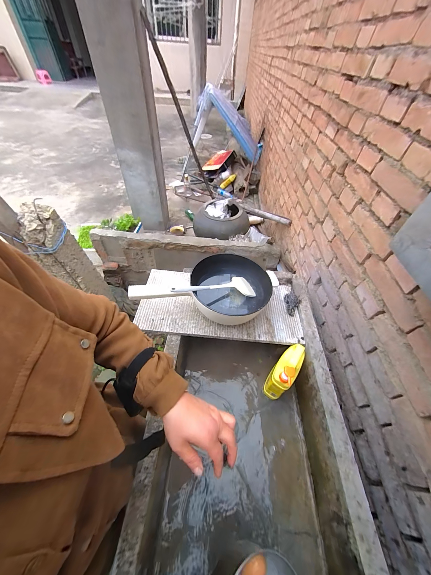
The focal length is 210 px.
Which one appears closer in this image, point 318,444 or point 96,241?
point 318,444

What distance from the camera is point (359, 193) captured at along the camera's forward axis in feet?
2.24

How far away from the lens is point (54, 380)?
7.39 inches

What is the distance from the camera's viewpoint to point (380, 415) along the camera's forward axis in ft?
1.77

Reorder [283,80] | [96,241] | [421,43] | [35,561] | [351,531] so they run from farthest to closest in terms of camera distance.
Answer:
[283,80]
[96,241]
[421,43]
[351,531]
[35,561]

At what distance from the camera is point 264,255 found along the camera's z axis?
131.0 centimetres

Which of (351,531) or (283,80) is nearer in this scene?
(351,531)

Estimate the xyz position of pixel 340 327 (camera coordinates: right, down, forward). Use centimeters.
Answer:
(44.1, 14.2, 73.1)

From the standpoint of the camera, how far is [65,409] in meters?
0.19

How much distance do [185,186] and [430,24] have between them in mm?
2201

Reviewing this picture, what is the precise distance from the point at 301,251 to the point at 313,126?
2.032 ft

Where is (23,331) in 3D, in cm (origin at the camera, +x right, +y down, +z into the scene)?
(-16.4, 3.8, 17.8)

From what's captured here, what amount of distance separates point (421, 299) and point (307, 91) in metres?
1.29

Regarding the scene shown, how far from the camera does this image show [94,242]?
50.68 inches

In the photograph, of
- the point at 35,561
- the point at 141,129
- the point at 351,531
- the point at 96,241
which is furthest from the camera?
the point at 141,129

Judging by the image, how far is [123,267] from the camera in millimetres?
1485

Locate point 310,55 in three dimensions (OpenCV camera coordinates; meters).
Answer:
(0.520, -1.274, 1.141)

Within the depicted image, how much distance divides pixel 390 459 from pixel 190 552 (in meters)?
0.58

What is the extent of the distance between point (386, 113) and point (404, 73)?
0.08 meters

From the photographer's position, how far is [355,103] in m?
0.72

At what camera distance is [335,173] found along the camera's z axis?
0.82m

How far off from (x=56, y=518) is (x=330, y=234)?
0.98m

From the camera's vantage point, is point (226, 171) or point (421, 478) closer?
point (421, 478)
